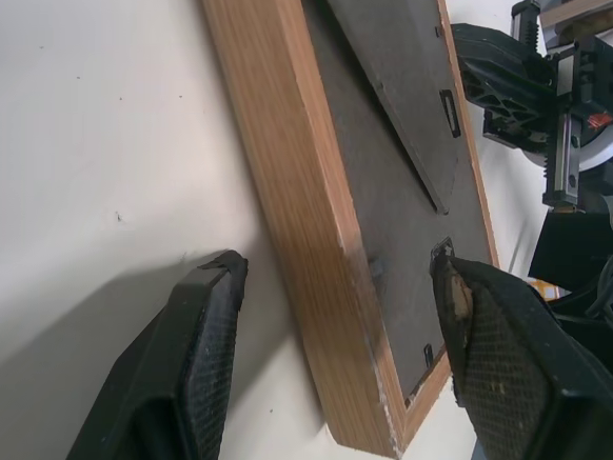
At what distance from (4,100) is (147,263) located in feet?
0.13

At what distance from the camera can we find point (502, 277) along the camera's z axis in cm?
7.9

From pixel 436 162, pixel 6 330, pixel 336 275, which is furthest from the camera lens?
pixel 436 162

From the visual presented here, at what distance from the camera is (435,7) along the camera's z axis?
176 mm

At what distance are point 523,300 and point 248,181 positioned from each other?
7.3 centimetres

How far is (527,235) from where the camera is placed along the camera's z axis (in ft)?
1.18

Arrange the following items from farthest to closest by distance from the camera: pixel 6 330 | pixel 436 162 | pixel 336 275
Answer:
pixel 436 162
pixel 336 275
pixel 6 330

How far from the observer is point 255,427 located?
0.357 feet

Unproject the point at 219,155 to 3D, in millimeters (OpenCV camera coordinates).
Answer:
(-23, -19, 108)

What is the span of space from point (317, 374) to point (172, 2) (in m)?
0.10

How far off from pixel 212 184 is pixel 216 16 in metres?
0.04

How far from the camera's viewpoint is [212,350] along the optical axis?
0.07 meters

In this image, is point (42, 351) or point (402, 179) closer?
point (42, 351)

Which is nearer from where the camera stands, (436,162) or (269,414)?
(269,414)

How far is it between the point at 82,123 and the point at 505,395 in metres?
0.09

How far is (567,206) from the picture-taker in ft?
0.65

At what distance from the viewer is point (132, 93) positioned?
0.300 ft

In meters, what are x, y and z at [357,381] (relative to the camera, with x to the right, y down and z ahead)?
(0.013, 0.040, 0.108)

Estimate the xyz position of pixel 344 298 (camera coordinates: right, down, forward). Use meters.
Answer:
(0.009, 0.017, 0.102)

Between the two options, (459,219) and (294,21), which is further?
(459,219)

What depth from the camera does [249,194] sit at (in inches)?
4.51

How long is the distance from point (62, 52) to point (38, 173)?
0.03 meters

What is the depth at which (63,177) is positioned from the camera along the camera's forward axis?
8.0cm
